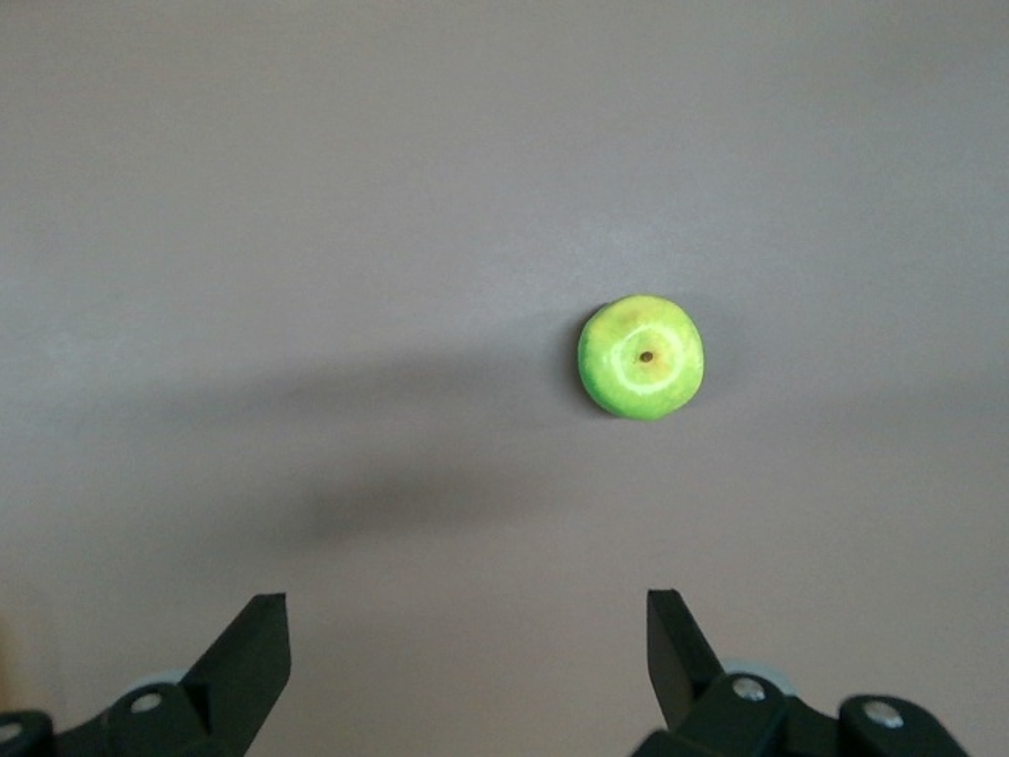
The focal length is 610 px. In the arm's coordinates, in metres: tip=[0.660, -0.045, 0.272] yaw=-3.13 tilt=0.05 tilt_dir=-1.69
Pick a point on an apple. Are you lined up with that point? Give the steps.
Apple: at (639, 355)
Where the gripper would land: (487, 437)
Error right in the picture ~ 0.097 m
Error up in the picture ~ 0.059 m
Picture right, in the arm's axes = (cos(yaw), sin(yaw)) = (cos(-3.13), sin(-3.13)) = (-1.000, -0.012)
Picture up, in the arm's axes = (-sin(yaw), cos(yaw)) = (0.012, -1.000)
Move = error right * picture right + error up * picture up = 0.097 * (-1.000, -0.012) + 0.059 * (0.012, -1.000) = (-0.096, -0.060) m
Target = tip + move = (0.660, -0.045) + (-0.096, -0.060) = (0.564, -0.105) m
Length of the move = sqrt((-0.096)**2 + (-0.060)**2) = 0.113 m
Lined up (within 0.02 m)? 0.113 >= 0.02, so no
